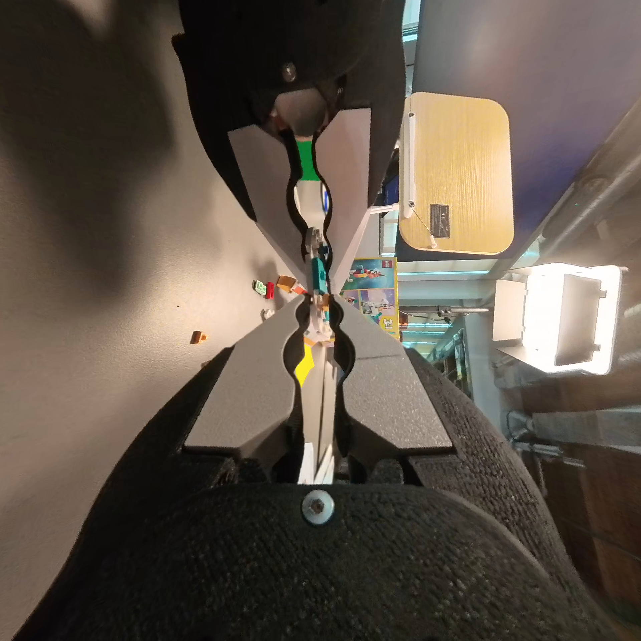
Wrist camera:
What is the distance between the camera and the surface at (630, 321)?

2150mm

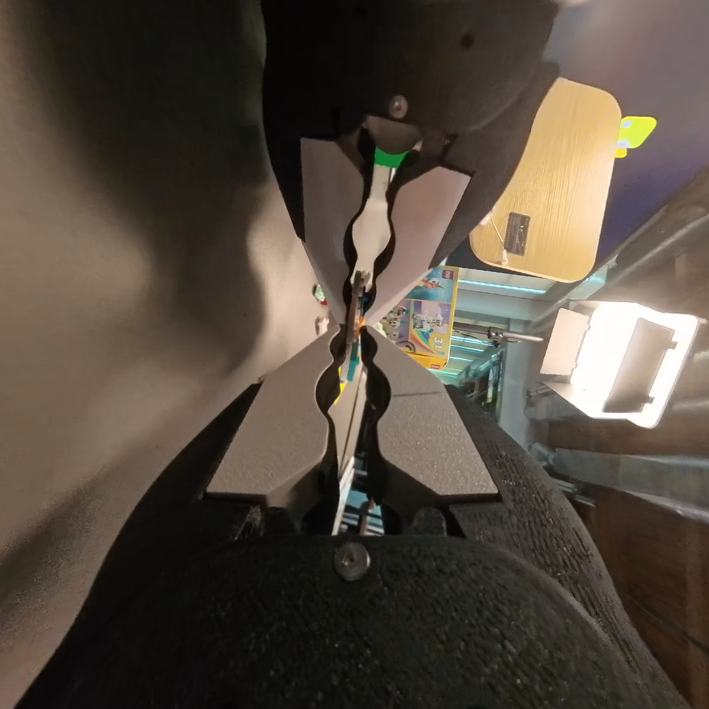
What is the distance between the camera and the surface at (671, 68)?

1024mm

